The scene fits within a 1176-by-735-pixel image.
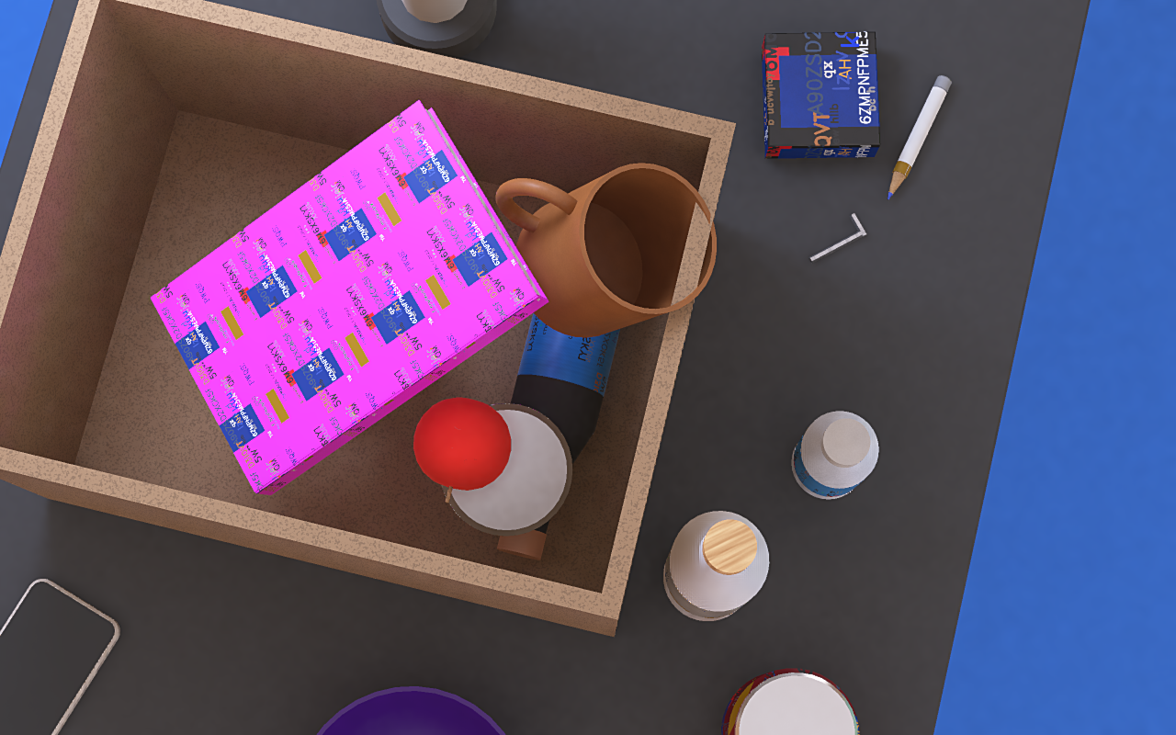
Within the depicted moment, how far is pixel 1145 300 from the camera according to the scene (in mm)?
2208

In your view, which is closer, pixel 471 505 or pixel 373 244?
pixel 373 244

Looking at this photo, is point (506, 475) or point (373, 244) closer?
point (373, 244)

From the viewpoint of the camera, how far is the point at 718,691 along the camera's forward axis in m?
1.295

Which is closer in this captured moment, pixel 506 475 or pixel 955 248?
pixel 506 475

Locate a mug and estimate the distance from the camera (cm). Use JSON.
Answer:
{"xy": [617, 245], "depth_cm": 120.4}

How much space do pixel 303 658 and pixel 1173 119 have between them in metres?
1.378

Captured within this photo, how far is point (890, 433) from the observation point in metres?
1.327

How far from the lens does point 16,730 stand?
1284 millimetres

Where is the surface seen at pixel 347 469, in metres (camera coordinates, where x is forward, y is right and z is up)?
(1.321, -0.165, -0.070)

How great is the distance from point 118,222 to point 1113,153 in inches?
52.55

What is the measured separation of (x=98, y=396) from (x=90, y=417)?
0.051 ft

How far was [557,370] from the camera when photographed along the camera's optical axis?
1.272m

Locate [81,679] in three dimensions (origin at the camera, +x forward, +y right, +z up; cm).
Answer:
(129.0, -34.0, -20.9)

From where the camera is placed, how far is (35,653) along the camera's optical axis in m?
1.294

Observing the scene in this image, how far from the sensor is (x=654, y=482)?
1321mm

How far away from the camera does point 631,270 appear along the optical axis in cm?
120.6

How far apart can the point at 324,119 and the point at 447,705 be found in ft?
1.312

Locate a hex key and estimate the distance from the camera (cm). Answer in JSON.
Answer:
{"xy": [843, 242], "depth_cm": 134.7}
